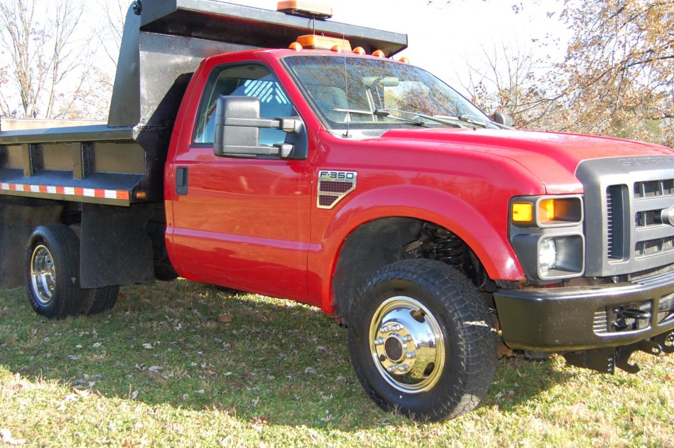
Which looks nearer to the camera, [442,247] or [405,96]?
[442,247]

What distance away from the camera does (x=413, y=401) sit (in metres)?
3.77

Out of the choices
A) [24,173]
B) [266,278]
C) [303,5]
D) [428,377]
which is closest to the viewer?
[428,377]

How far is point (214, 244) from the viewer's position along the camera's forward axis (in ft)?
16.1

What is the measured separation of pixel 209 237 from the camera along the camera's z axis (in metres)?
4.92

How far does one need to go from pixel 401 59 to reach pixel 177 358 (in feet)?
9.55

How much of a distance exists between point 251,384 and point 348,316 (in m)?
0.90

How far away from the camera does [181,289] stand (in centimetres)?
756

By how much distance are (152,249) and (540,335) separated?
12.2ft

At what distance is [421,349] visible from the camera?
3.72 metres

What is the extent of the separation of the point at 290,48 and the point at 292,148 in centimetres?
114

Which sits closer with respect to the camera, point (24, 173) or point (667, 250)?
point (667, 250)

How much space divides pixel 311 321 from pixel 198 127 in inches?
80.5

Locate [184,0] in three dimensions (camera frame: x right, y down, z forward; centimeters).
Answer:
(-111, -163, 506)

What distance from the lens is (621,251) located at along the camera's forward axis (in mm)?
3453

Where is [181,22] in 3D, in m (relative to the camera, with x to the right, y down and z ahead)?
(-1.20, -1.55, 5.35)

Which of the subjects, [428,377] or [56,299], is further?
[56,299]

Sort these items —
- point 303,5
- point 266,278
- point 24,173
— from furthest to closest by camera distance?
point 24,173, point 303,5, point 266,278

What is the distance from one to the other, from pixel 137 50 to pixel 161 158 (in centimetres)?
84

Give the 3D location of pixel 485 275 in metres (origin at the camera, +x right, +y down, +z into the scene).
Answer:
(0.85, 0.29, 3.94)

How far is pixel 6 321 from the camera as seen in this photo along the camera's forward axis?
20.4 ft

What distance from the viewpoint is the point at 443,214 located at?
3.56m

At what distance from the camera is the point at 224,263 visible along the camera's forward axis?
16.0ft
